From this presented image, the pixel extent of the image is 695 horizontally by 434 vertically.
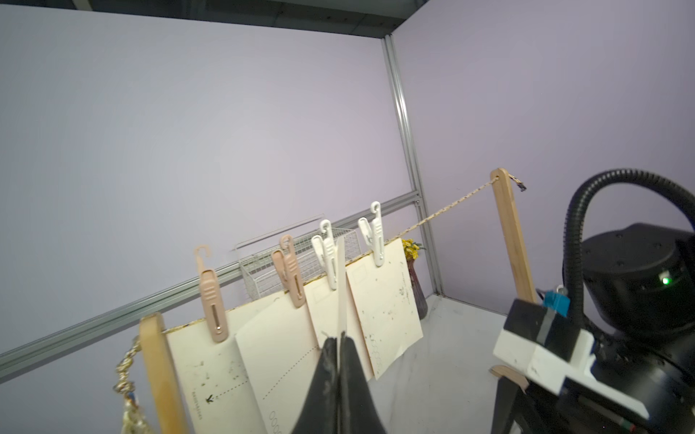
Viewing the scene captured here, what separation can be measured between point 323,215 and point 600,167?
684mm

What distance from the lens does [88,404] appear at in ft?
1.530

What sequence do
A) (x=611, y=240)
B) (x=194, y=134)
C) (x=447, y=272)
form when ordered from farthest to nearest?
(x=447, y=272) > (x=194, y=134) > (x=611, y=240)

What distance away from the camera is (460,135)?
791 millimetres

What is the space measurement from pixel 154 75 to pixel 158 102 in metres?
0.053

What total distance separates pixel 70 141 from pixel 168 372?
520 millimetres

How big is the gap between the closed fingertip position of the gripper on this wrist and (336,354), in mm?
14

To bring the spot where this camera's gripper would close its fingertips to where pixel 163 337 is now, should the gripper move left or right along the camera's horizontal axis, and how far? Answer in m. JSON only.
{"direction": "left", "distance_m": 0.139}

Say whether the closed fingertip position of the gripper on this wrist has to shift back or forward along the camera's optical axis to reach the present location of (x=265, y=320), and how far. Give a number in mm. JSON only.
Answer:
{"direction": "forward", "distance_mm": 129}

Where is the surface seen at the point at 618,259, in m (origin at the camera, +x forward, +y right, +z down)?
(0.192, 0.218, 0.034)

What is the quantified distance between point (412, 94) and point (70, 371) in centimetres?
110.8

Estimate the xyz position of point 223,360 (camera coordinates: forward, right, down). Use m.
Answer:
(0.214, -0.104, 0.121)

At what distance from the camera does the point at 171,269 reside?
0.539 metres

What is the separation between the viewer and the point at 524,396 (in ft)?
0.700

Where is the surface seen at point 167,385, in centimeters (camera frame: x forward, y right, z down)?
(18.7, -13.4, 12.4)

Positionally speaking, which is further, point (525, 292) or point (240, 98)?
point (240, 98)

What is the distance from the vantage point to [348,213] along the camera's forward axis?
793 millimetres

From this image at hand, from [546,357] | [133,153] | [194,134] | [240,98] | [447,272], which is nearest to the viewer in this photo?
[546,357]

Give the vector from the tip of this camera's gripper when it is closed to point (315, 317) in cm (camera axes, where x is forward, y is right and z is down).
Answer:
(16.8, -2.8, 5.4)

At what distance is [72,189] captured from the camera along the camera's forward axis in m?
0.458

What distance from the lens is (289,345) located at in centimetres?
24.5

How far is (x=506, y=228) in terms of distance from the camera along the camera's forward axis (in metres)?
0.453

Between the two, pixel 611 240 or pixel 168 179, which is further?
pixel 168 179

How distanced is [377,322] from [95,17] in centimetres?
73.6

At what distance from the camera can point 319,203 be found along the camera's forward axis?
73.4 cm

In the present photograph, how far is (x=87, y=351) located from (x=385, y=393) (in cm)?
64.0

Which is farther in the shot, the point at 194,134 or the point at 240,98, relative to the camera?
the point at 240,98
